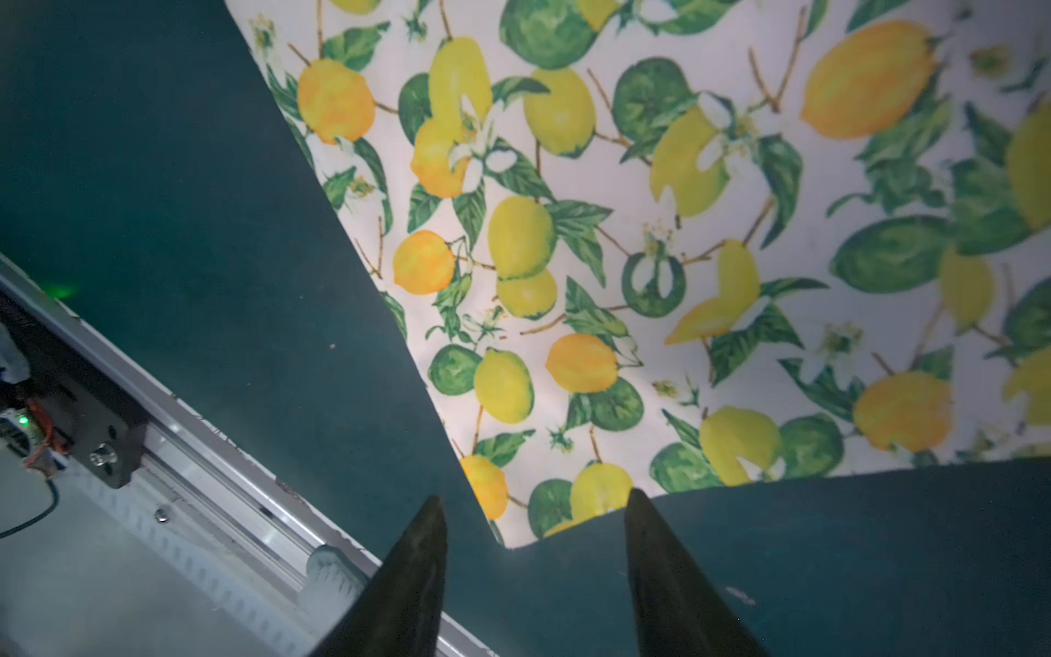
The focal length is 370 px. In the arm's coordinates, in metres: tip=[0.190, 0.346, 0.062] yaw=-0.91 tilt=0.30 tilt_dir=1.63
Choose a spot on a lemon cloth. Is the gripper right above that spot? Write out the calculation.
Lemon cloth: pixel (695, 222)
Where the gripper would land: (558, 419)
Gap right in the picture: about 0.039 m
Gap up in the picture: about 0.070 m
Picture right, in the arm's axes = (cos(yaw), sin(yaw)) = (cos(-0.91), sin(-0.91)) = (0.614, -0.790)
Picture up, in the arm's axes = (-sin(yaw), cos(yaw)) = (0.790, 0.614)
Move = gap right * picture right + gap up * picture up = 0.039 * (0.614, -0.790) + 0.070 * (0.790, 0.614) = (0.079, 0.012) m
New position = tip + move = (0.190, 0.346) + (0.079, 0.012) = (0.269, 0.358) m
Distance to move = sqrt(0.079^2 + 0.012^2) = 0.080 m
Lined up (within 0.02 m)? 0.080 >= 0.02, so no
